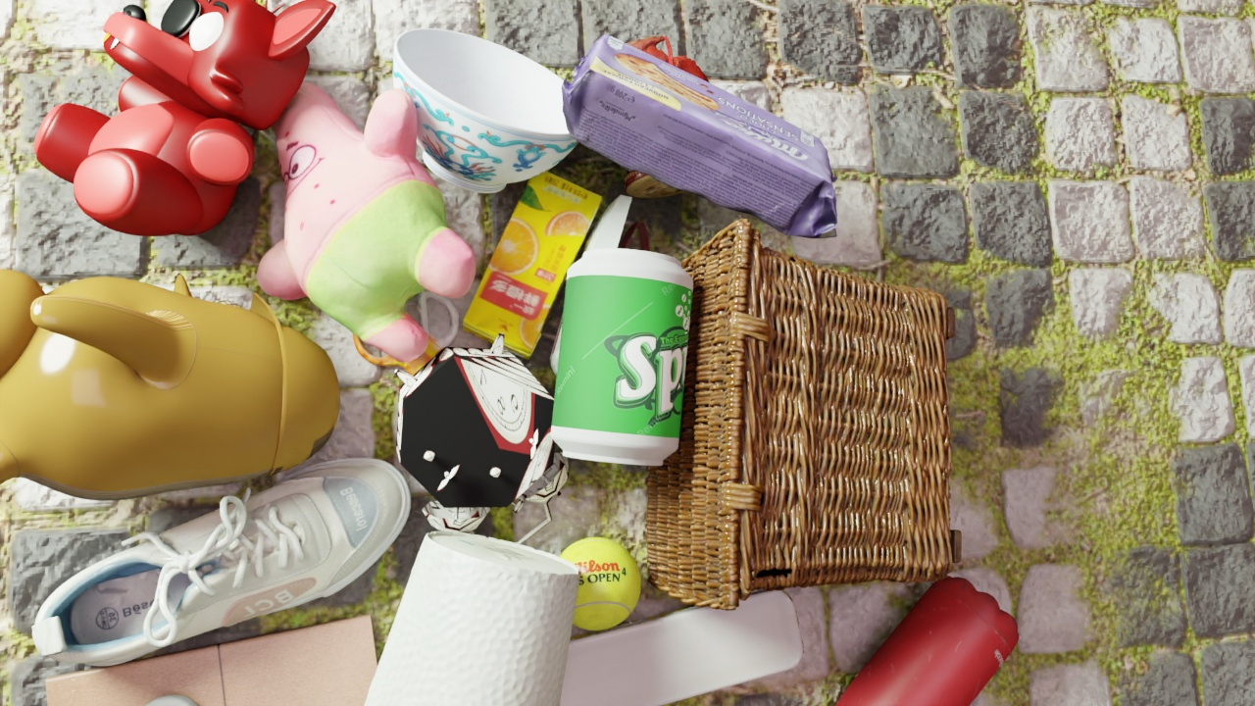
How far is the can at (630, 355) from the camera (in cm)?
61.8
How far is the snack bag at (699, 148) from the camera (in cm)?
61.7
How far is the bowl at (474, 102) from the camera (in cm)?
65.1
